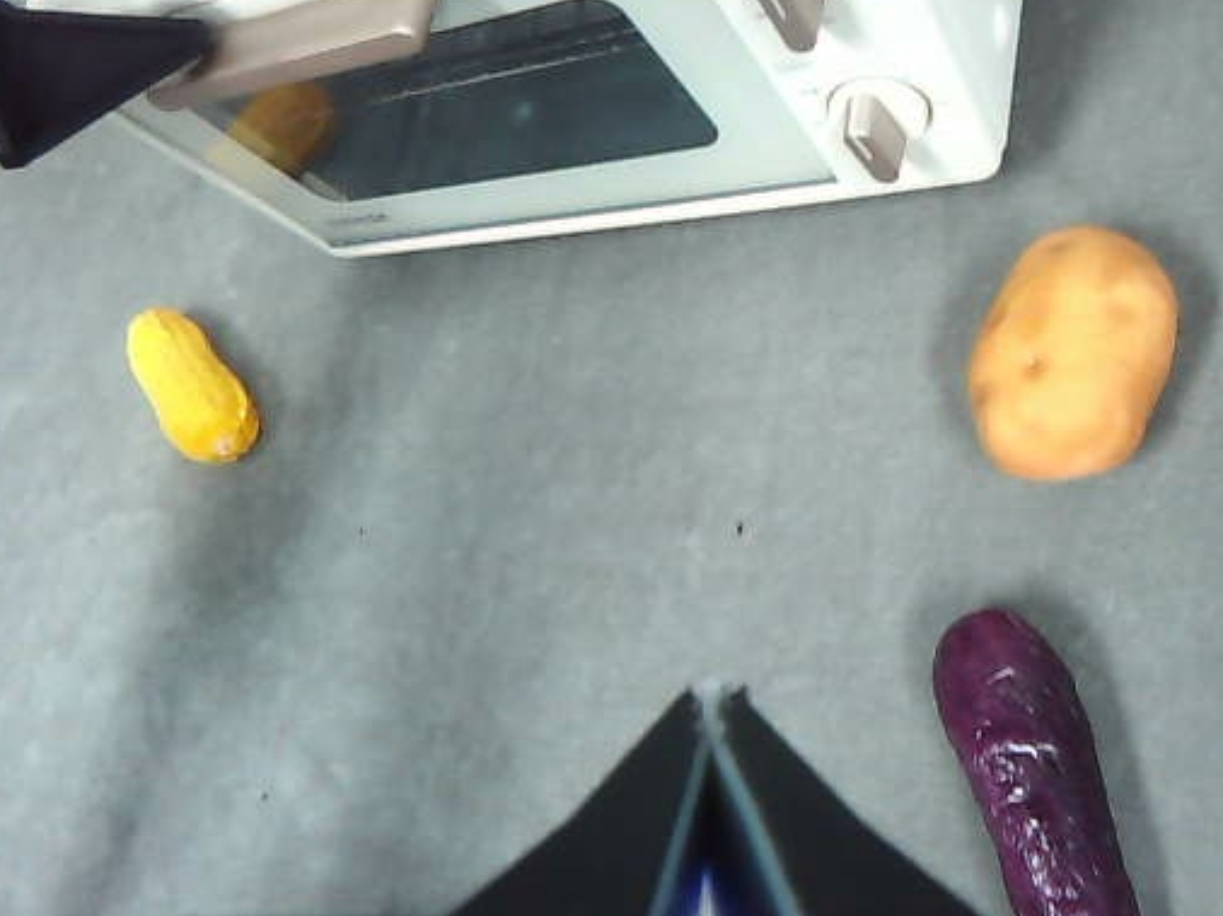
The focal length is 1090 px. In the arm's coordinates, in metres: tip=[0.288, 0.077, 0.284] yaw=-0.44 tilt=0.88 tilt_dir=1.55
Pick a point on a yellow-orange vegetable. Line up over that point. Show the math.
Yellow-orange vegetable: pixel (1074, 349)
Spot straight below the gripper: (1058, 874)
Offset right in the picture ≈ 0.028 m
Offset up in the picture ≈ 0.159 m
Picture right, in the arm's axes = (cos(yaw), sin(yaw)) = (cos(-0.44), sin(-0.44)) = (0.905, -0.426)
Picture up, in the arm's axes = (-sin(yaw), cos(yaw)) = (0.426, 0.905)
Move = offset right × picture right + offset up × picture up = 0.028 × (0.905, -0.426) + 0.159 × (0.426, 0.905) = (0.093, 0.132) m
Target = tip + move = (0.288, 0.077) + (0.093, 0.132) = (0.381, 0.209) m
Length of the move = √(0.093² + 0.132²) = 0.161 m
Lined up already (within 0.02 m)? 0.161 ≥ 0.02, so no
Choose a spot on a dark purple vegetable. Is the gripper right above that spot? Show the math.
Dark purple vegetable: pixel (1009, 706)
Spot straight below the gripper: (1058, 874)
Offset right in the picture ≈ -0.008 m
Offset up in the picture ≈ 0.049 m
Picture right, in the arm's axes = (cos(yaw), sin(yaw)) = (cos(-0.44), sin(-0.44)) = (0.905, -0.426)
Picture up, in the arm's axes = (-sin(yaw), cos(yaw)) = (0.426, 0.905)
Move = offset right × picture right + offset up × picture up = -0.008 × (0.905, -0.426) + 0.049 × (0.426, 0.905) = (0.014, 0.048) m
Target = tip + move = (0.288, 0.077) + (0.014, 0.048) = (0.302, 0.125) m
Length of the move = √(0.014² + 0.048²) = 0.050 m
Lined up (within 0.02 m)? 0.050 ≥ 0.02, so no
